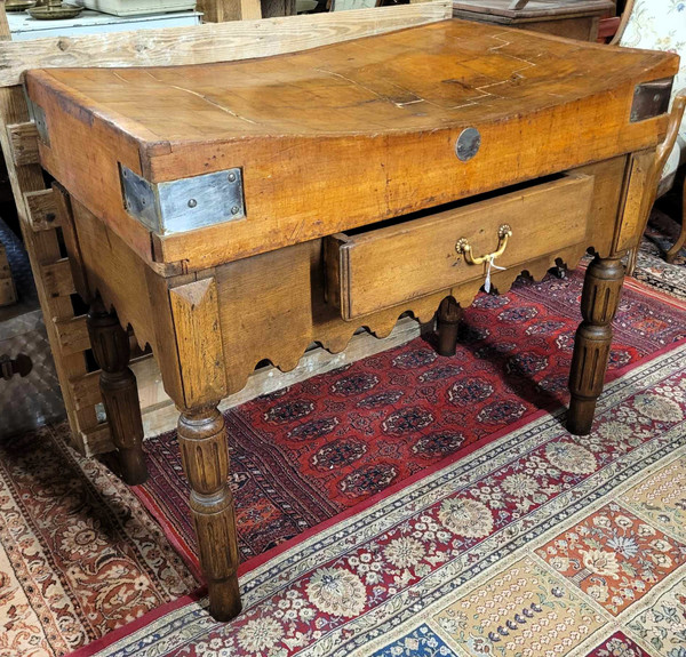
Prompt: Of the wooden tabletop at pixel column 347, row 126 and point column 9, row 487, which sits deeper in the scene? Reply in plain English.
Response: I'd go with point column 9, row 487.

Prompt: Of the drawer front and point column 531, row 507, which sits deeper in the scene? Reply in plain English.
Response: I'd go with point column 531, row 507.

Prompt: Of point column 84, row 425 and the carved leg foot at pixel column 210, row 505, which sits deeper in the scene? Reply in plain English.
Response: I'd go with point column 84, row 425.

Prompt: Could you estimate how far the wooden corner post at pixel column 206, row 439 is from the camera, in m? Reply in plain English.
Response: I'd say 2.11 metres.

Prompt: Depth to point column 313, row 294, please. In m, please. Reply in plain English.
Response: About 2.15 metres.

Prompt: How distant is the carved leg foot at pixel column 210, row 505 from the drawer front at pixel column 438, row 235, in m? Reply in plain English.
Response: Around 0.65 metres.

